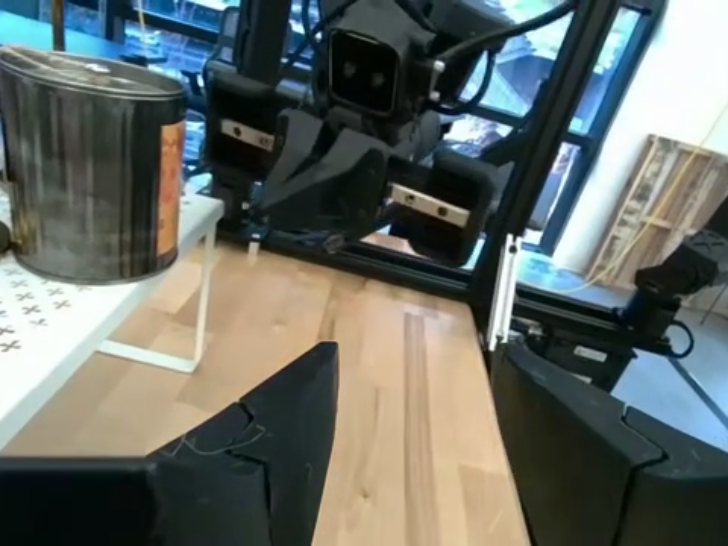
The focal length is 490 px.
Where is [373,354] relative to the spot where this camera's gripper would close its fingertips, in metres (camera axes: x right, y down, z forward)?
(-0.001, 0.066, 0.409)

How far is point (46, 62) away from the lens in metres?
0.219

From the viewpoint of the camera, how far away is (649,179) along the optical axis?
322.4 centimetres

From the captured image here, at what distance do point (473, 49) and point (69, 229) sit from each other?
251 mm

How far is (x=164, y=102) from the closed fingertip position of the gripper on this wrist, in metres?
0.177

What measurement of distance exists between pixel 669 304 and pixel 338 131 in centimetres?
59.2

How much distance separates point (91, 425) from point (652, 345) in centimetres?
69.5

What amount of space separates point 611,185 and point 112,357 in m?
3.536

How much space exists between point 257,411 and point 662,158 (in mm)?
3746

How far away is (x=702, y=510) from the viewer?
0.047m

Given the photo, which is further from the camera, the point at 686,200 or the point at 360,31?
the point at 686,200

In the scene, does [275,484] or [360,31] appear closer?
[275,484]

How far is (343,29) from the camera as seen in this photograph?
0.897 feet

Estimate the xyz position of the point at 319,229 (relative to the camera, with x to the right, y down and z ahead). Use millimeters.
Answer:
(-24, -23, 266)

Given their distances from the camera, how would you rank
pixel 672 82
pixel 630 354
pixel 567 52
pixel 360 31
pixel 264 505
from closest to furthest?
pixel 264 505, pixel 360 31, pixel 567 52, pixel 630 354, pixel 672 82

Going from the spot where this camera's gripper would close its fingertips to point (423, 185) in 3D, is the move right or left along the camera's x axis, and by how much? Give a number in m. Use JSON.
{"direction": "right", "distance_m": 0.024}

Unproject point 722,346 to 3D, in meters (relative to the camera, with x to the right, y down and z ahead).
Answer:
(2.332, 0.478, 3.133)

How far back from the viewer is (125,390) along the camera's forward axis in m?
0.386

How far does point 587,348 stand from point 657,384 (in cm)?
219.7

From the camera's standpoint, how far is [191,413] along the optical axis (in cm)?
38.3

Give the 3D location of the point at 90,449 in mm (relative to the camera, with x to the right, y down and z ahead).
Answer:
(-186, 120, 332)

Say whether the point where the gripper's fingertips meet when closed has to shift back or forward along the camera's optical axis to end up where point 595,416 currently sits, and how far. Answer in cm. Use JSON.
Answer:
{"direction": "back", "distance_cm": 3.9}

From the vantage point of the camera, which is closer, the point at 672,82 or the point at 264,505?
the point at 264,505

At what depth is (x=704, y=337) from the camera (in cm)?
318.6

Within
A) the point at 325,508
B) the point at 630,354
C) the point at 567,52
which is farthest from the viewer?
the point at 630,354

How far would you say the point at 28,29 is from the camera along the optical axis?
205.1 cm

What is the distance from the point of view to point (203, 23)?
123.61 inches
